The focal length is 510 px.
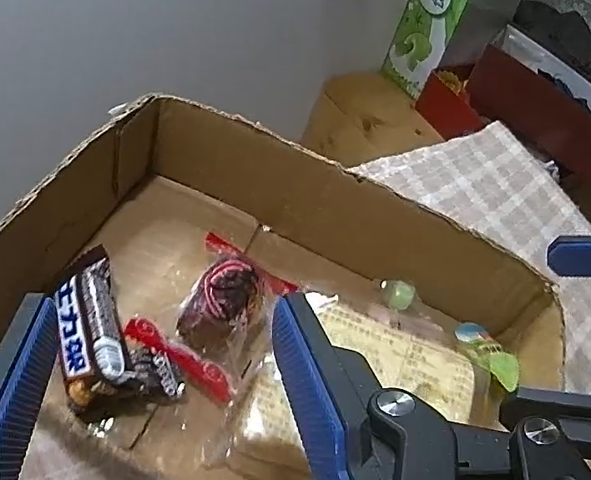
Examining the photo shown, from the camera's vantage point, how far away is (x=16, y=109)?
1.884 feet

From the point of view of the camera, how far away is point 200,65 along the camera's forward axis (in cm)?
69.9

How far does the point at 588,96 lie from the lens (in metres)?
0.834

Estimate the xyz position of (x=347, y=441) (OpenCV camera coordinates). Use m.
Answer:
(0.010, 0.032, 0.078)

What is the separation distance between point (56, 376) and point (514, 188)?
1.239 ft

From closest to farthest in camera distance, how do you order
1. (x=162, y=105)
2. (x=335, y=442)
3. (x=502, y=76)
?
(x=335, y=442) < (x=162, y=105) < (x=502, y=76)

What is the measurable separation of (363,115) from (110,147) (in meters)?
0.667

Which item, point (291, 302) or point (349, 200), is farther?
point (349, 200)

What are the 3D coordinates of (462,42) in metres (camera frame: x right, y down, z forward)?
(0.312, -0.329, 0.830)

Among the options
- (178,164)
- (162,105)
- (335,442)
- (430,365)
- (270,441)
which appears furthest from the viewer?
(178,164)

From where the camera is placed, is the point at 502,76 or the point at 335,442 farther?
the point at 502,76

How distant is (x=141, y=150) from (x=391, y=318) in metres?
0.168

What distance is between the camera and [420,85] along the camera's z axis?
891 mm

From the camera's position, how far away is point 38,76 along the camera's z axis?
1.828ft

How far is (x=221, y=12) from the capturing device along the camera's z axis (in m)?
0.647

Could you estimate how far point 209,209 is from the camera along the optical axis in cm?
29.5

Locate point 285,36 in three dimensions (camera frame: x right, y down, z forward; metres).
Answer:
(-0.007, -0.310, 0.747)

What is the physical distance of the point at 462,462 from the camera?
0.249 feet

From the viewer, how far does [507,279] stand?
27.5cm

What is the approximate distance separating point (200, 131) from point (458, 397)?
0.636 feet

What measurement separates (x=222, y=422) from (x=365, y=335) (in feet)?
0.247

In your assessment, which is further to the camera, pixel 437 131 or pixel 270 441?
pixel 437 131

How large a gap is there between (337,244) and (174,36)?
47.0 cm
